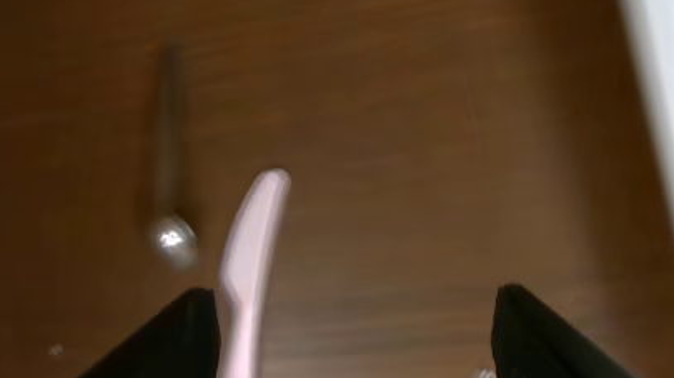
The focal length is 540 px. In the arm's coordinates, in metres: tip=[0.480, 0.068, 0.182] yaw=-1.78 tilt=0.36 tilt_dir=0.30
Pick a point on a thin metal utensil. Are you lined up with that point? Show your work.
Thin metal utensil: pixel (170, 230)
Where the gripper would land: (424, 136)
Offset right in the image ≈ -0.146 m
Offset up in the image ≈ -0.061 m
Image right, in the arm's axes = (cos(yaw), sin(yaw)) = (cos(-1.78), sin(-1.78)) = (-0.208, -0.978)
Image up, in the arm's axes = (-sin(yaw), cos(yaw)) = (0.978, -0.208)
Move = offset right · image right + offset up · image up = -0.146 · (-0.208, -0.978) + (-0.061) · (0.978, -0.208) = (-0.029, 0.155) m
New position = tip + move = (0.480, 0.068) + (-0.029, 0.155) = (0.451, 0.223) m
Distance to move = √((-0.029)² + 0.155²) = 0.158 m
Lined up (within 0.02 m)? 0.158 ≥ 0.02, so no
